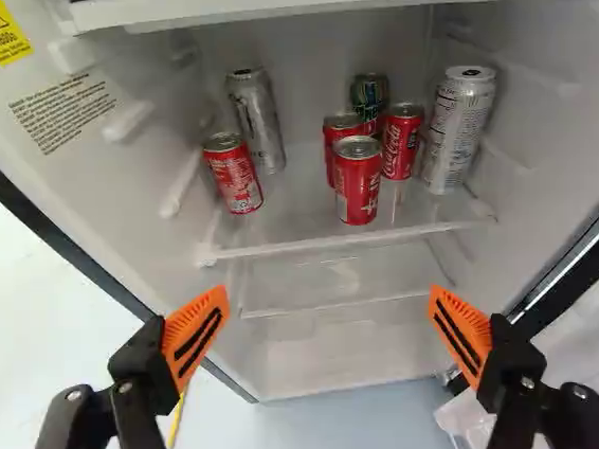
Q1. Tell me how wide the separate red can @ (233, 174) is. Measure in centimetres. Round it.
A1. 5 cm

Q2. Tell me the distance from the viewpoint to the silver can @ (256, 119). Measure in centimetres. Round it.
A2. 37 cm

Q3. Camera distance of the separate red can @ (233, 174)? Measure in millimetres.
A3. 328 mm

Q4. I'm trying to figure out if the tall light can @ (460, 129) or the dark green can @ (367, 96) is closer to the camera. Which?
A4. the tall light can

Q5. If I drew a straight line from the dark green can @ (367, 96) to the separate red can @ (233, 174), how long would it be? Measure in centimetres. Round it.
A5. 25 cm

